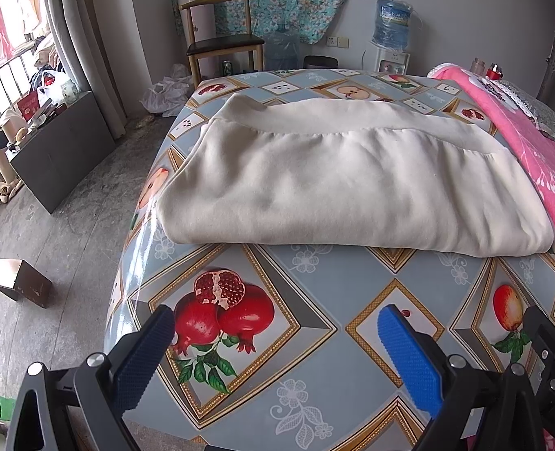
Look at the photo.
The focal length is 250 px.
What's the depth to the spot at pixel 247,347? Round it.
Answer:
Around 17 cm
From the camera, how far is the spot at pixel 203,297? Round it.
Answer:
Around 20 cm
From where this photo was taken, how far away is the spot at pixel 200,421? Round it.
Answer:
Around 14 cm
am i right that the spot at pixel 384,77 is further from camera than the spot at pixel 391,243
(Y/N)
Answer:
Y
distance from camera to the spot at pixel 249,276? Round it.
Answer:
Around 21 cm
